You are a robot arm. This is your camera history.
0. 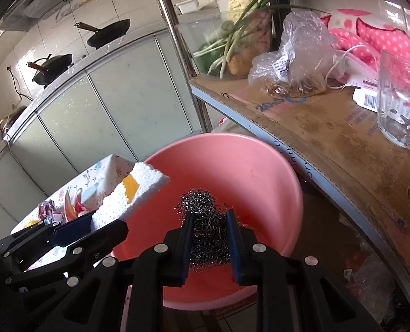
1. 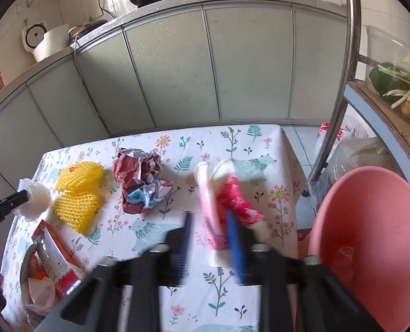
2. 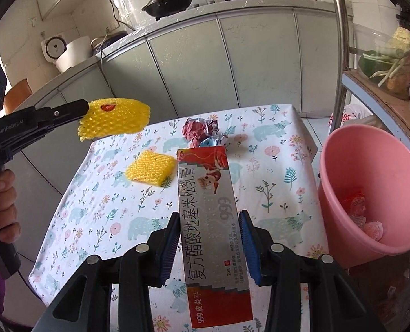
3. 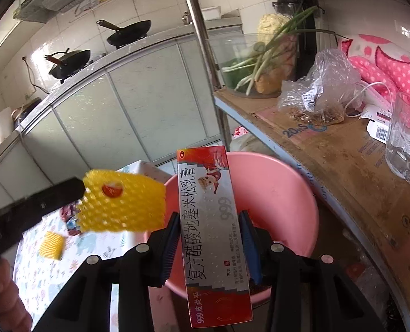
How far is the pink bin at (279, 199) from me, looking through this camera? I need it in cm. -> 27.3
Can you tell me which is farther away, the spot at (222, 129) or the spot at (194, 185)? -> spot at (222, 129)
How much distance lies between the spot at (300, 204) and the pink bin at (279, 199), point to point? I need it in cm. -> 6.3
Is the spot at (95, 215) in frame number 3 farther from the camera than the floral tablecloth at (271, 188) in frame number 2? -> No
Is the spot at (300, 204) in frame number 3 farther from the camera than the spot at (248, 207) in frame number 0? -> No
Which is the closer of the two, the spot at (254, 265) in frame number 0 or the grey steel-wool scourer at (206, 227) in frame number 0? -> spot at (254, 265) in frame number 0
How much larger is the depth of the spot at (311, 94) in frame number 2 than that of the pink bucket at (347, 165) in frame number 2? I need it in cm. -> 59.1
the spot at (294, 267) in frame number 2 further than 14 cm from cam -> No
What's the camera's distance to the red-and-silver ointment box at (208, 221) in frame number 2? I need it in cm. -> 11.0
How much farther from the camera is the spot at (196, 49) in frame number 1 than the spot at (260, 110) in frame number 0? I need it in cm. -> 45.7
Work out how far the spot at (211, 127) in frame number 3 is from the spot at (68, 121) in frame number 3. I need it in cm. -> 90.1
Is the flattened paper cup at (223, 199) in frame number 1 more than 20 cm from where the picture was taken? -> No
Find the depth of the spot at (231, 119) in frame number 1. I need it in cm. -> 96.3
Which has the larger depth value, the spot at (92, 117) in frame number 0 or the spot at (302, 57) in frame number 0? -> spot at (92, 117) in frame number 0
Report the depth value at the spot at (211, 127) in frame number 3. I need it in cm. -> 109.4
